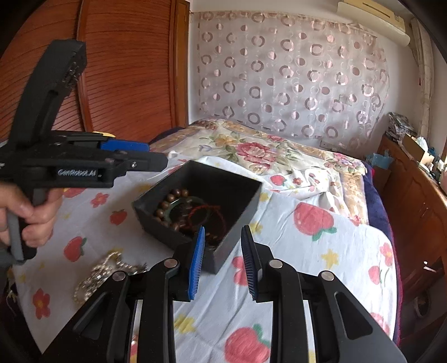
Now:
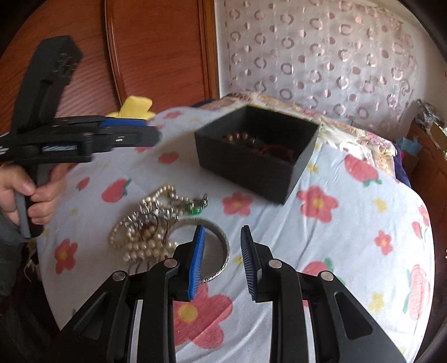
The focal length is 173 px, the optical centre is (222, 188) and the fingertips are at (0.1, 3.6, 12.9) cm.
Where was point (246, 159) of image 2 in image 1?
[173, 236]
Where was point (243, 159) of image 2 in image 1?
[172, 235]
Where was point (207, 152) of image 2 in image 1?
[144, 222]
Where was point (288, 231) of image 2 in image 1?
[218, 300]
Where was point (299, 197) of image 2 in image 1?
[234, 264]
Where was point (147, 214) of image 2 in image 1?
[99, 279]
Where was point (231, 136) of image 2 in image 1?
[171, 196]
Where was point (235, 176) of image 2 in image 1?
[170, 246]
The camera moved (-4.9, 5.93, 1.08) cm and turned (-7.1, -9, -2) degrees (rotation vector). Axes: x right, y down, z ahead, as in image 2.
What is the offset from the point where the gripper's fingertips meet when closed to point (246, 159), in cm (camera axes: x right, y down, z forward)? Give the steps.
Match in image 1: (173, 236)
Lens distortion: too large to triangulate
Estimated depth: about 17.5 cm
Right of the camera = (x - centre x) * depth / focal length = (246 - 222) * 17.5 / 173 = 2.4 cm
Down from the camera = (y - centre y) * depth / focal length = (159 - 188) * 17.5 / 173 = -2.9 cm
From the fingertips = (right, down, depth) - fingertips = (2.4, -2.9, 17.5) - (0.1, 3.6, 12.9) = (2.3, -6.5, 4.6) cm
Would the fingertips close on that exact spot? no
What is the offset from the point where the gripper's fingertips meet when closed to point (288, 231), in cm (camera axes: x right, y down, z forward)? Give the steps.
Match in image 1: (218, 300)
Lens distortion: too large to triangulate
Estimated depth: about 16.3 cm
Right of the camera: about 6.7 cm
Down from the camera: about 4.4 cm
From the fingertips = (right, down, depth) - fingertips = (6.7, 4.4, 16.3) - (0.1, 3.6, 12.9) = (6.6, 0.8, 3.4) cm
Would the fingertips close on that exact spot? no
